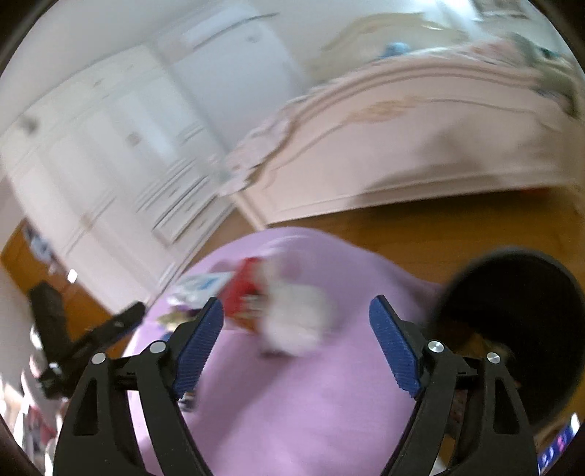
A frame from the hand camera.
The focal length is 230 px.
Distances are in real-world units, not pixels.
What's the length of the vector from pixel [310, 201] to pixel [248, 398]? Round it. Say it as you would aloud.
forty-two inches
What's the length of the vector from pixel [267, 171] to pixel [411, 400]? Round it. Say it as you would aloud.
forty-four inches
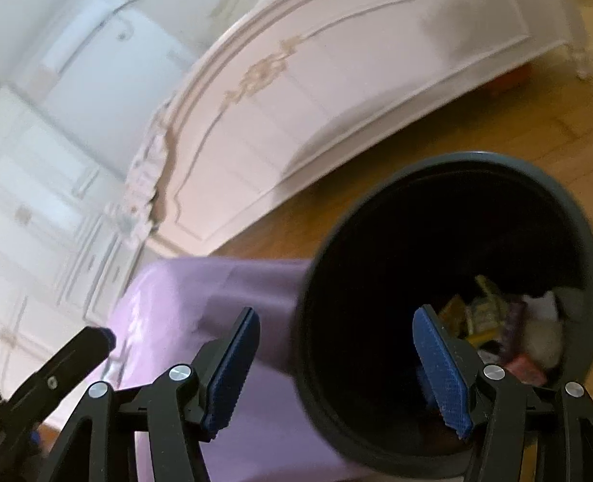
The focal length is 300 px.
What's the length of the vector from pixel [188, 102] to pixel [192, 117]? Round it. Say it as you would aloud.
two inches
What's the length of the vector from pixel [232, 430] to pixel [520, 310]? Round it. Say it as you would aloud.
thirteen inches
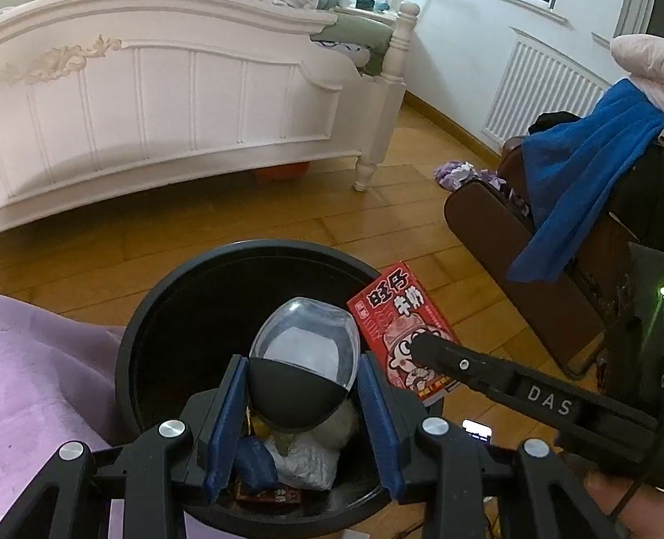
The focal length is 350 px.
What's the length of the vector from pixel [132, 151] to pixel [20, 393]? Round it. Say it as you would aloud.
thirty-two inches
What's the length of the vector from pixel [438, 223] to pixel [101, 440]? Round it. Say it as you would aloud.
fifty inches
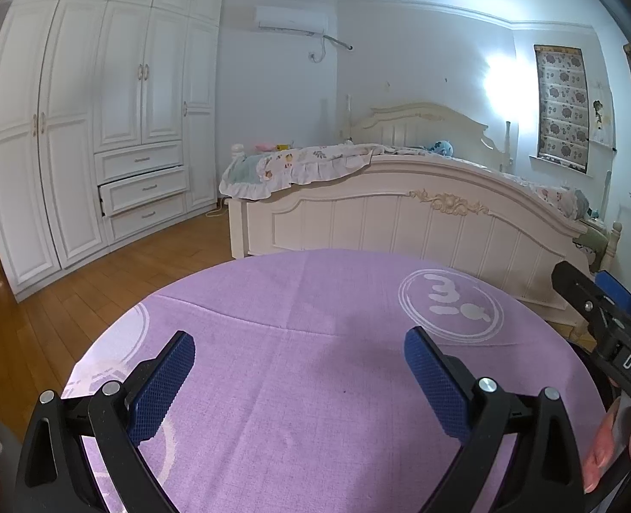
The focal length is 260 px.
What's the length of the vector from pixel [285, 55] to pixel [288, 278]? Round it. Say it as you would aloud.
one hundred nineteen inches
What's the length of the vector from pixel [441, 68] to pixel [288, 144]? Round it. Say it as you would aloud.
eighty inches
